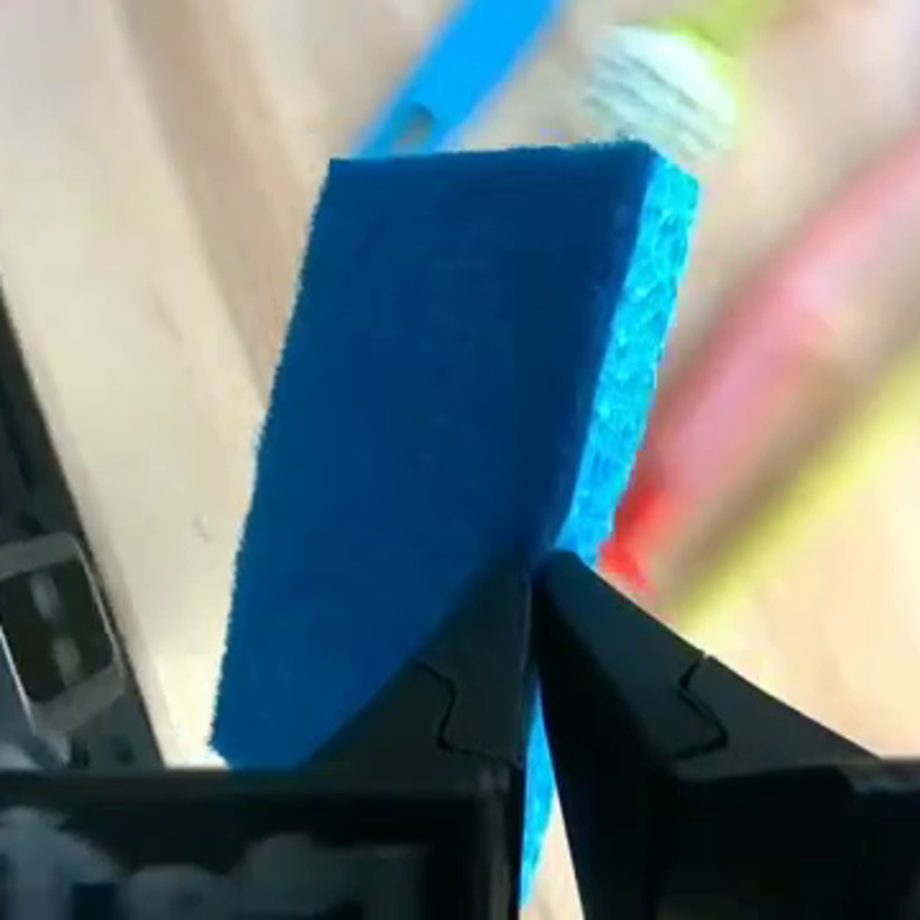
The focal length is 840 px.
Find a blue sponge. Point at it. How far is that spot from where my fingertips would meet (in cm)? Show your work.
Where the fingertips would meet: pixel (551, 603), depth ~ 10.9 cm
Blue sponge: pixel (491, 264), depth ~ 11.4 cm
Ahead = object depth - fingertip depth = 11.4 - 10.9 = 0.5 cm
Right of the fingertips ~ -0.8 cm
Down from the fingertips ~ -4.5 cm
Distance = sqrt(ahead**2 + right**2 + down**2) = sqrt(0.5**2 + (-0.8)**2 + (-4.5)**2) = 4.6 cm
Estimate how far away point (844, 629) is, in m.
0.248
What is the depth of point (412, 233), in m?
0.121
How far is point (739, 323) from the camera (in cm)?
24.4
